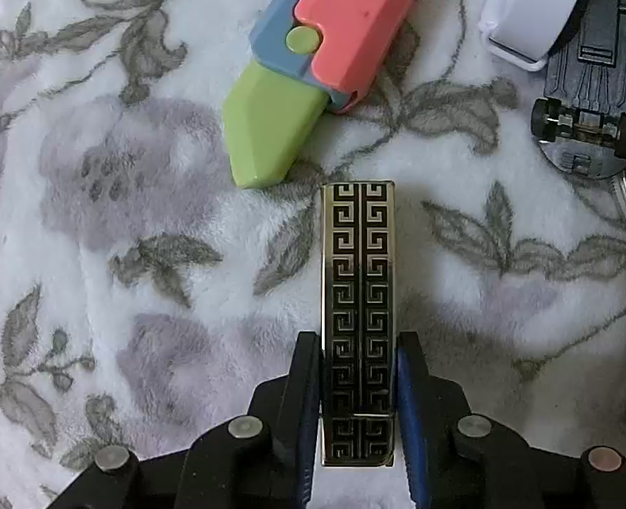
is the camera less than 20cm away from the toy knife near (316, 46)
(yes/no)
yes

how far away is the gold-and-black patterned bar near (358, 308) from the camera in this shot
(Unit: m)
0.117

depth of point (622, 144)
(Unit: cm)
11.1

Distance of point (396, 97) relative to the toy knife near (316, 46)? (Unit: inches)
1.3

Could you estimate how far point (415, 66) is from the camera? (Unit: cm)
13.7

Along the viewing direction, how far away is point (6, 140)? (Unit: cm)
14.1

